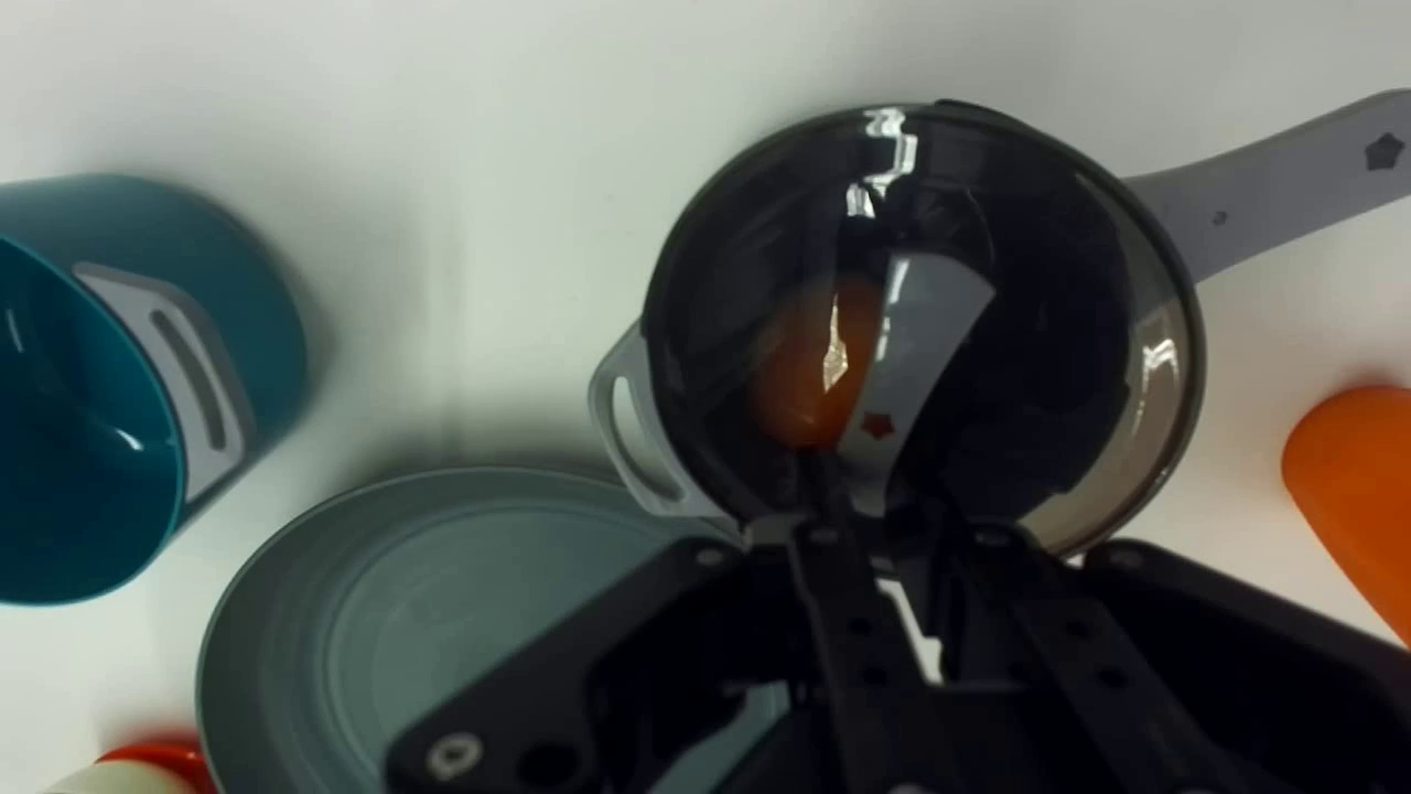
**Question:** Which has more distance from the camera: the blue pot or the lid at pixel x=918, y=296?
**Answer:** The blue pot

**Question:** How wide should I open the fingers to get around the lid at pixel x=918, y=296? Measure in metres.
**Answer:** Roughly 0.073 meters

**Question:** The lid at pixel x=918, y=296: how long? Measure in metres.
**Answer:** Roughly 0.110 meters

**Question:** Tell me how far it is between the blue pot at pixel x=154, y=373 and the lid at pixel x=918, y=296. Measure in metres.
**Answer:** Roughly 0.186 meters

